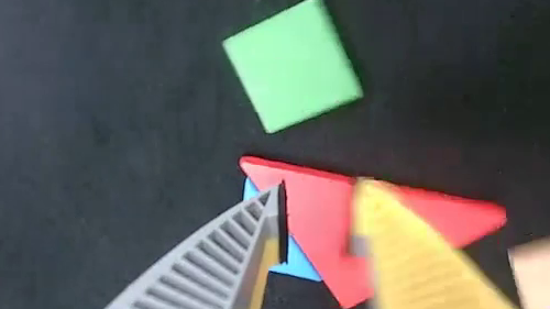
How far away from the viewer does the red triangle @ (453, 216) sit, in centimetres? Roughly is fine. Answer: Approx. 18cm.
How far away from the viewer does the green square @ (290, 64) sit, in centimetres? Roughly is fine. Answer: Approx. 17cm.
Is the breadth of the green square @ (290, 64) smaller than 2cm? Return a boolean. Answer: False
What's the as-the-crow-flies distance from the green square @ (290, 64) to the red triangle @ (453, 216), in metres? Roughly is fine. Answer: Approx. 0.08m.
